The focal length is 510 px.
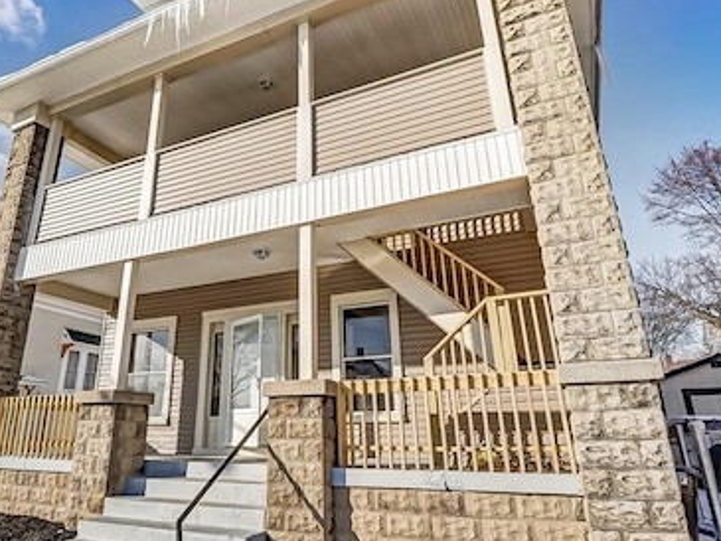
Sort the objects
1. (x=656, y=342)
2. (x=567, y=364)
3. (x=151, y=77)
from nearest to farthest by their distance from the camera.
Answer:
(x=567, y=364)
(x=151, y=77)
(x=656, y=342)

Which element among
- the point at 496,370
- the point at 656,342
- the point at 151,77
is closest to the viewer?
the point at 496,370

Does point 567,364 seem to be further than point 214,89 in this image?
No

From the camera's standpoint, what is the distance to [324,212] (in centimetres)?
556

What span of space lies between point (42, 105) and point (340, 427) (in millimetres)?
7196

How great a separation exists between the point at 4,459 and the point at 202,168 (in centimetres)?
469

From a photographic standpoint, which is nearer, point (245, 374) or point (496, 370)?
point (496, 370)

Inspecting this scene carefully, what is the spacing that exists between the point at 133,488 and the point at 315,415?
2.56 meters

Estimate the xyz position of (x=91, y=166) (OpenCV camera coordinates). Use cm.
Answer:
(-543, -209, 948)

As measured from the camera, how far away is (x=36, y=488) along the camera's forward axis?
6107mm

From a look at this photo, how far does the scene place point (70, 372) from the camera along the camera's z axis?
16.1m

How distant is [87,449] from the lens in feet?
18.7

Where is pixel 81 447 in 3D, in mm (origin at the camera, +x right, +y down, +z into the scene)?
(-3301, 2069, 5743)

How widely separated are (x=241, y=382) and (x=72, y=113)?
5344 millimetres

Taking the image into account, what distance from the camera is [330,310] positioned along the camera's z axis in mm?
7911

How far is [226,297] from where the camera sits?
8740 millimetres

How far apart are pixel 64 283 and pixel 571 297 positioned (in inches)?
295

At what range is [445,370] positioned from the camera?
6421 millimetres

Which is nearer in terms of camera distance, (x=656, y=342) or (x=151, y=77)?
(x=151, y=77)

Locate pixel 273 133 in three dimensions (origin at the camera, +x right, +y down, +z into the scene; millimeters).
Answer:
(-1123, -1730, 6153)

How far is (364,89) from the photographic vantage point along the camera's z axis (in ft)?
19.2

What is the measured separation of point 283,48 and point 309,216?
2868mm

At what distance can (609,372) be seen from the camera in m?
4.14
